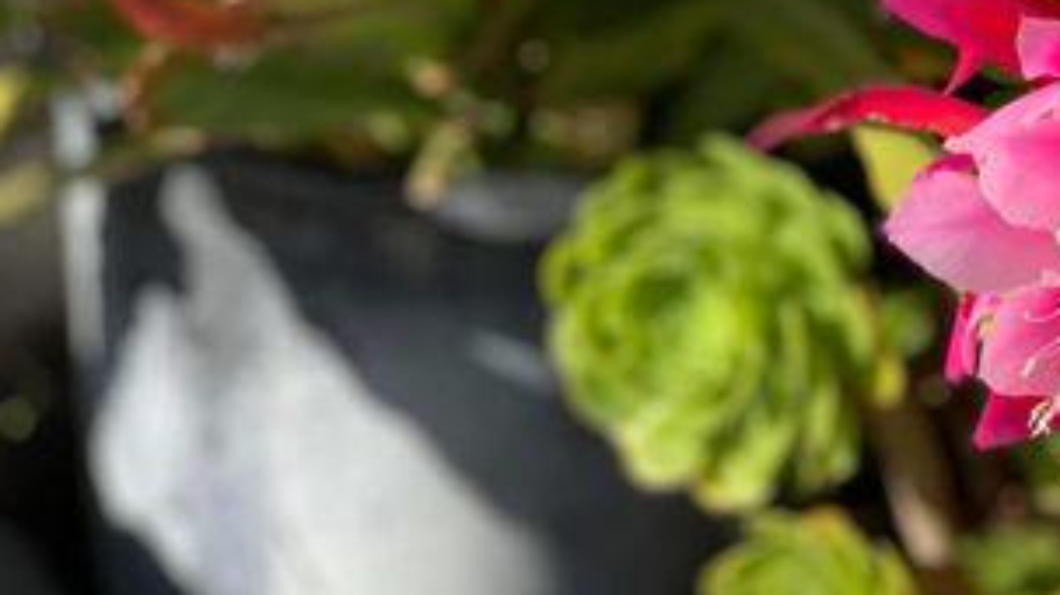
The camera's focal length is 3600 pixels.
- measured depth of the green succulent rosette @ column 722, row 323: 77.0 cm
- point column 414, row 33 camera distance: 82.1 cm
- the green succulent rosette @ column 722, row 323 distance from point column 271, row 460: 18.0 cm
- point column 946, row 211 z-depth: 57.1 cm
- camera-to-point column 271, row 460 distance: 89.8 cm
